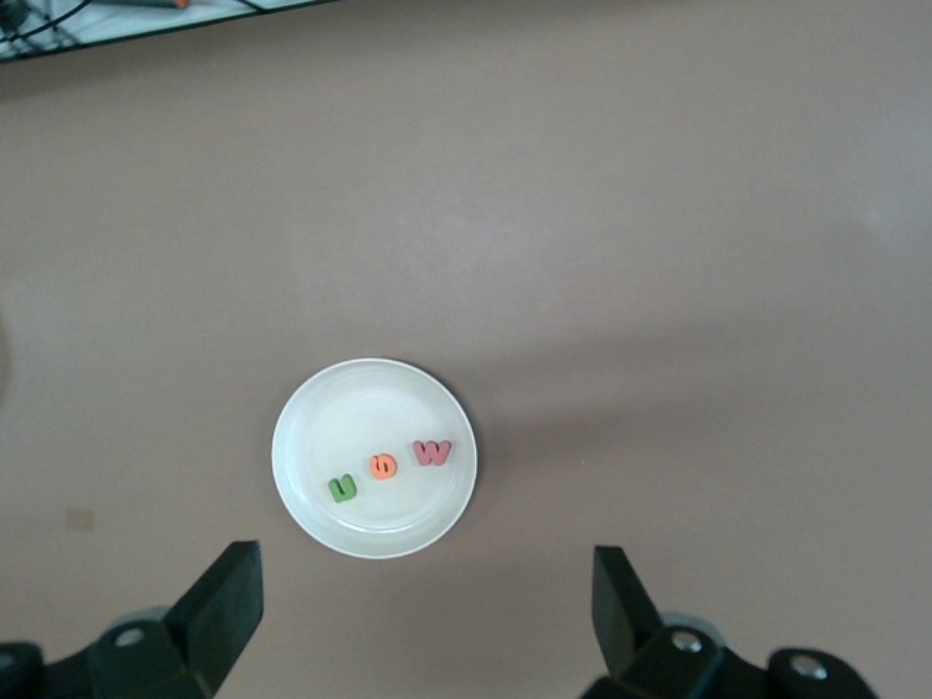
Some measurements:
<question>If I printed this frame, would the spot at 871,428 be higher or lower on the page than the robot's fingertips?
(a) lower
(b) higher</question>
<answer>b</answer>
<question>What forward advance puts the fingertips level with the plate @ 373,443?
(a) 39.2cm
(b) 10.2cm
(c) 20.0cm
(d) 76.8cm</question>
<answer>a</answer>
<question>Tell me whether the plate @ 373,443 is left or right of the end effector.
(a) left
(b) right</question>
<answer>a</answer>
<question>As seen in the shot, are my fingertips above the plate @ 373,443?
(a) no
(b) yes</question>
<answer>a</answer>
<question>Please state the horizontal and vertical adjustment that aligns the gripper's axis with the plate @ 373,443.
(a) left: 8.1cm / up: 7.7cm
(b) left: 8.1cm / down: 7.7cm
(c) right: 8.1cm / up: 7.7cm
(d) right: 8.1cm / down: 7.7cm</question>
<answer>b</answer>
